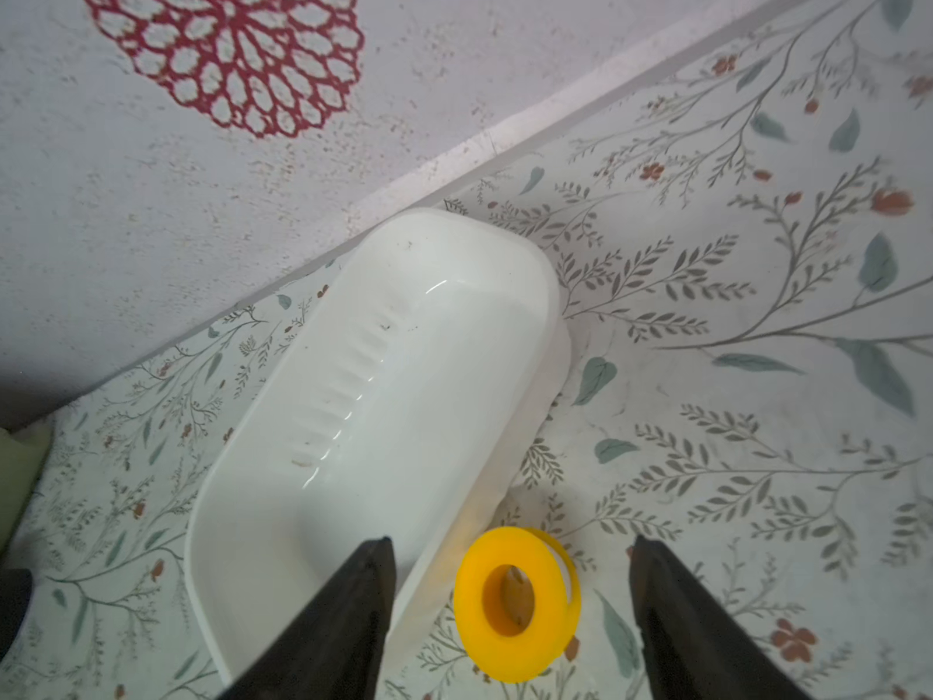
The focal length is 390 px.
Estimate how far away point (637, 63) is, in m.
0.338
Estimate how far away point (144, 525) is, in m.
0.361
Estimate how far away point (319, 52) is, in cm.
30.1
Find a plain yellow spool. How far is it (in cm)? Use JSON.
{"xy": [513, 654], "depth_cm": 17.7}
